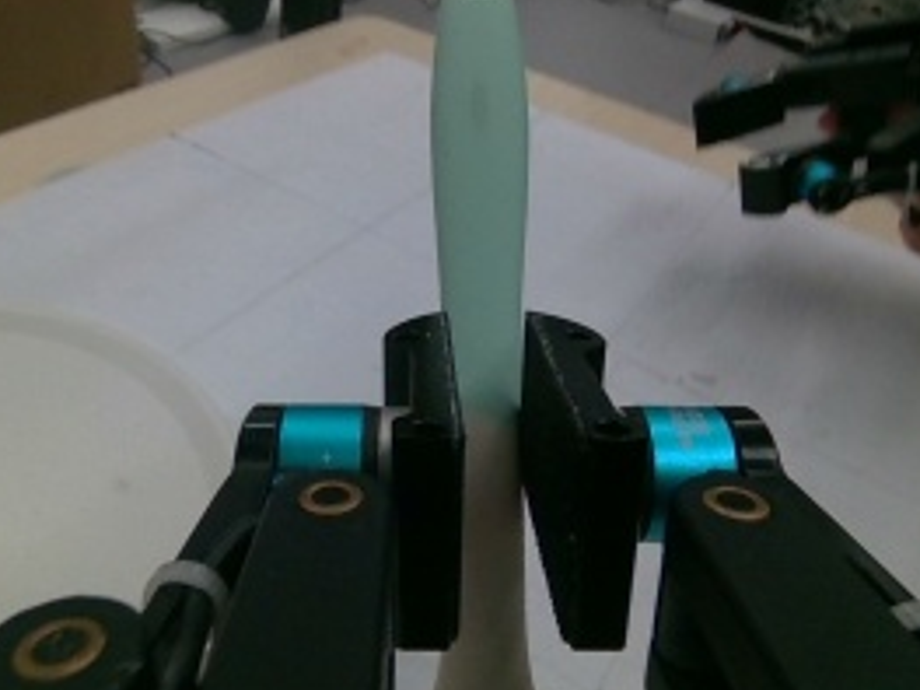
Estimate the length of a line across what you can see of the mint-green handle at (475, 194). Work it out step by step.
True span ≈ 1.4 cm
Opposite edges: (435, 194), (526, 194)
Span in the image = 526 - 435 = 91 px
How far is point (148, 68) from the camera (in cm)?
192.2
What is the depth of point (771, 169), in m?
0.289
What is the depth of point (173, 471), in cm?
22.7
